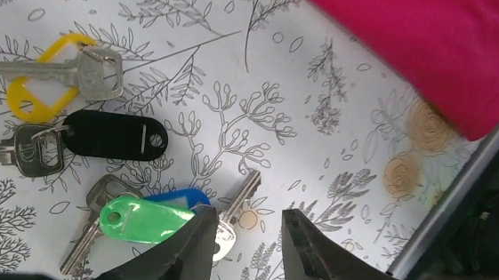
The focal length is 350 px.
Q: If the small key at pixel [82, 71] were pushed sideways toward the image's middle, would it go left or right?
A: right
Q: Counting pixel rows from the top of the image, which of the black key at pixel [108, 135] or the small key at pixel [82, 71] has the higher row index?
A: the black key
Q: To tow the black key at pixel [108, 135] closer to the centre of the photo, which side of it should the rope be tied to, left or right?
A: right
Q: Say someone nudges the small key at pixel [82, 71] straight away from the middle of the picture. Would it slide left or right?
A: left
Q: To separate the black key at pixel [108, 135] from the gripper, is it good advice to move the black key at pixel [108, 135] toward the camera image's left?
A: yes
